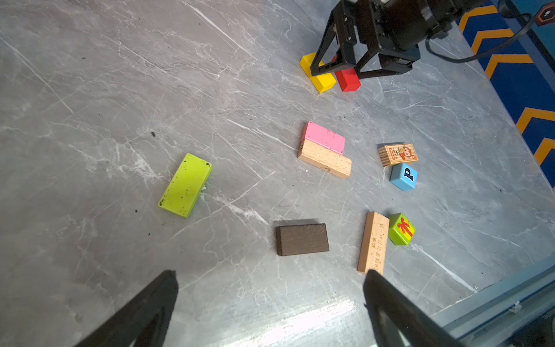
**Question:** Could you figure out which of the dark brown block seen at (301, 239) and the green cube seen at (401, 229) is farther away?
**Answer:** the green cube

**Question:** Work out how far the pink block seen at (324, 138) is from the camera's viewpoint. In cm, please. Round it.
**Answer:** That's 28 cm.

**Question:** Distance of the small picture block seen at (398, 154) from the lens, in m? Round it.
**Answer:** Maybe 0.31 m.

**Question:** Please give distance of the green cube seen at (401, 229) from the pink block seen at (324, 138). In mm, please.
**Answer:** It's about 152 mm.

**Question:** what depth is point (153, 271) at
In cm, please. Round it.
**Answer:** Around 19 cm.

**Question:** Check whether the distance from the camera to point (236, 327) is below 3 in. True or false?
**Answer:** False

